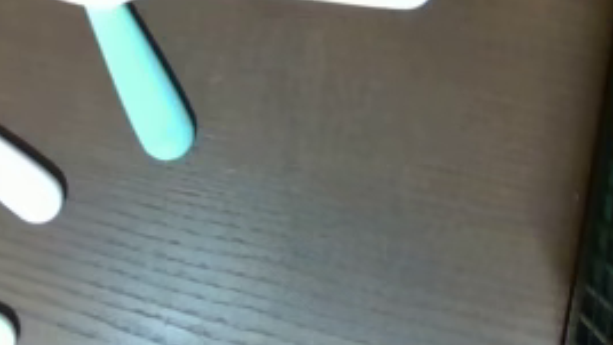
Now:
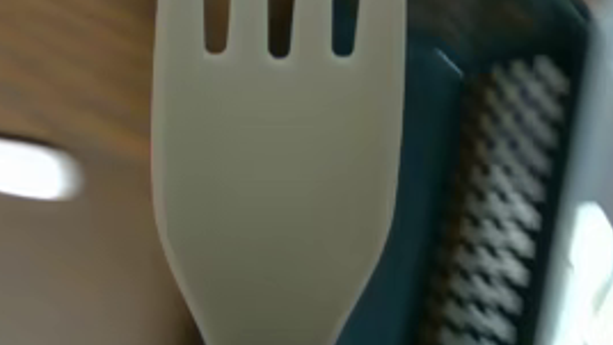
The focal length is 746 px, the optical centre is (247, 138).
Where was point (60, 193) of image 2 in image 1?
out of view
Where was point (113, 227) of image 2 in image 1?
[488, 32]
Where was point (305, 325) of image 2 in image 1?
moved
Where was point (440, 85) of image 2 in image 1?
out of view
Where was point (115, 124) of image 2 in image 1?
out of view
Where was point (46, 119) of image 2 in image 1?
out of view
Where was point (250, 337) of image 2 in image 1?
moved
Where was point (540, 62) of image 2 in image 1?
out of view
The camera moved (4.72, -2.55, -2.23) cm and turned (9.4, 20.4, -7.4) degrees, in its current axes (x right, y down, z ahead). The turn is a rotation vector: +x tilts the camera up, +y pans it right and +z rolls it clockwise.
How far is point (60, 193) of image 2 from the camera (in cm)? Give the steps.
Match in image 1: out of view, so can't triangulate
Estimated depth ~ 32.1 cm
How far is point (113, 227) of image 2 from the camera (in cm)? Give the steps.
Match in image 1: (488, 32)
Lens distortion: small
Without the rotation = (488, 32) rotated by (-9.4, -20.4, 7.4) degrees = (217, 172)
Shift in x = 217 - 113 = 104 px
Pixels from centre = 217 - 247 = -30 px
Depth = (focal length * move right - pixels from centre * move ahead) / shift = (746 * 4.72 - (-30) * (-2.23)) / 104 = (3521.12 - 66.9) / 104 = 3454.22 / 104 = 33.2 cm
